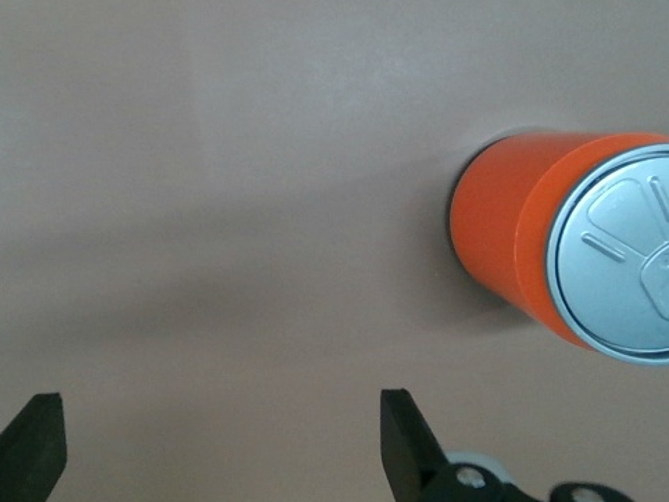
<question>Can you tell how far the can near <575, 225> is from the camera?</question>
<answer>38.4 cm</answer>
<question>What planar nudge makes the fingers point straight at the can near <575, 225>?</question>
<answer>right by 24.1 cm; up by 1.8 cm</answer>
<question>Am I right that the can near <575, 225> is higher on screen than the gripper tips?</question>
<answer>yes</answer>
